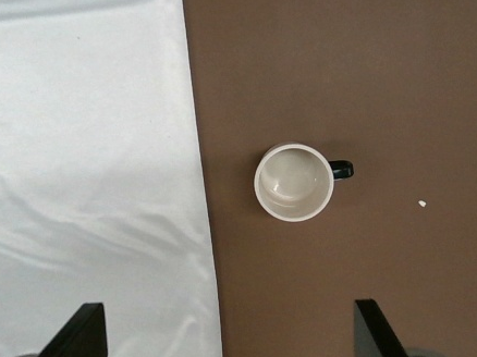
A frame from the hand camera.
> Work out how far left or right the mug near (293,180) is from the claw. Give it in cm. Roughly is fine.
right 6
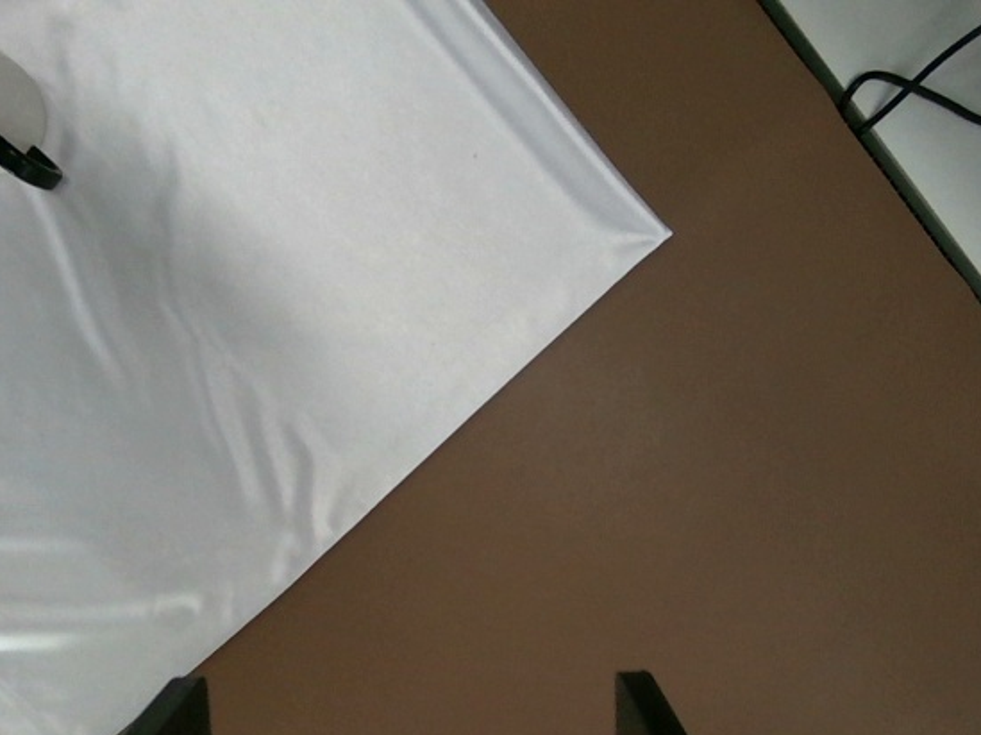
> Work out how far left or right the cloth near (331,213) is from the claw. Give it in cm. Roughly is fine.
left 9
